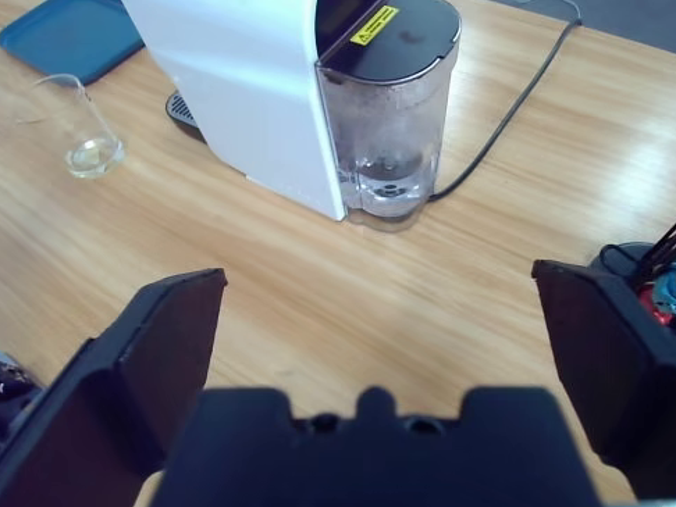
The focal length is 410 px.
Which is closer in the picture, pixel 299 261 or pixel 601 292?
pixel 601 292

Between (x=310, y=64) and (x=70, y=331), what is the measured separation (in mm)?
319

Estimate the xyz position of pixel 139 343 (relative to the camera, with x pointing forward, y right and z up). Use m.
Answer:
(0.082, -0.038, -0.018)

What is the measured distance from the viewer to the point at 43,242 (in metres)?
0.46

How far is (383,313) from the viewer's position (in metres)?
0.36

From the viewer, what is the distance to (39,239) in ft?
1.51

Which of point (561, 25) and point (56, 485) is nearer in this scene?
point (56, 485)

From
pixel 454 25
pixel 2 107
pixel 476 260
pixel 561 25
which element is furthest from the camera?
pixel 2 107

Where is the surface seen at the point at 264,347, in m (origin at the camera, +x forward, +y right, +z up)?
(0.359, -0.063, -0.082)

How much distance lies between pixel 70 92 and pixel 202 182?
6.47 inches

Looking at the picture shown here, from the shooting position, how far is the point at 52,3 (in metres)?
0.71

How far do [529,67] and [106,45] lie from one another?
580 mm

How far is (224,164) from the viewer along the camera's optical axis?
486 millimetres

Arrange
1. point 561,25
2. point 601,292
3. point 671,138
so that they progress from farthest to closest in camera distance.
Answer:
point 561,25, point 671,138, point 601,292

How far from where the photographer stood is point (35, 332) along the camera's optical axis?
398mm

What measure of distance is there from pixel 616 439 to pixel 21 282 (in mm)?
513

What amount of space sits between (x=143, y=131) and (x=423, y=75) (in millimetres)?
390

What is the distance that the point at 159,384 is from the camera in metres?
0.09

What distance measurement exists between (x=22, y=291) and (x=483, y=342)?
441mm

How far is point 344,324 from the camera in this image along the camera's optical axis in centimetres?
36.1

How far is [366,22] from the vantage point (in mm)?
300

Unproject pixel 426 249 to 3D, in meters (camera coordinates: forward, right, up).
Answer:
(0.393, 0.085, 0.004)

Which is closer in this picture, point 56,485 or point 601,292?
point 56,485
